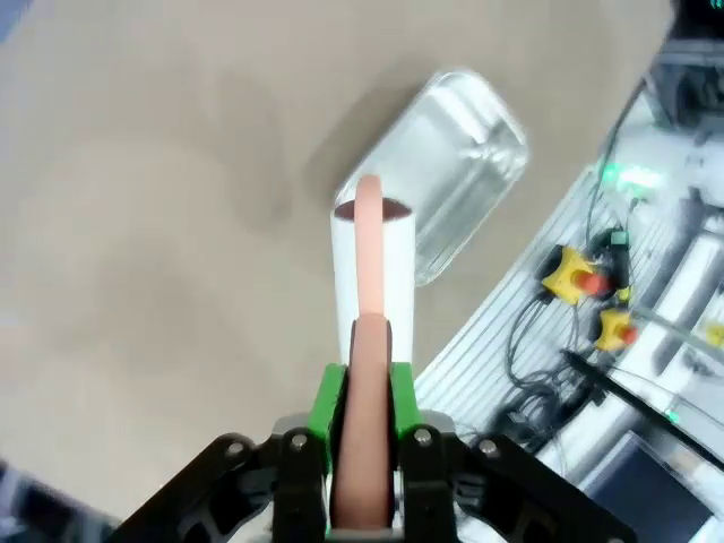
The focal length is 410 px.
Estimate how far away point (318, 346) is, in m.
0.429
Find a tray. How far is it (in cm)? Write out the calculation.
Position in the image: (454, 153)
Endpoints: (389, 130), (487, 213)
Span in the image = √((487 - 389)² + (213 - 130)²) = 128 px
Actual span ≈ 12.3 cm
Depth = focal length · actual span / span in the image = 410 · 12.3 / 128 = 39.4 cm
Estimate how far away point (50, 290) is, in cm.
31.3
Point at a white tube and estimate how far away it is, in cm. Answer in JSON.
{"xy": [398, 231], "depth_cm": 19.4}
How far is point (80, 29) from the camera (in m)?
0.249
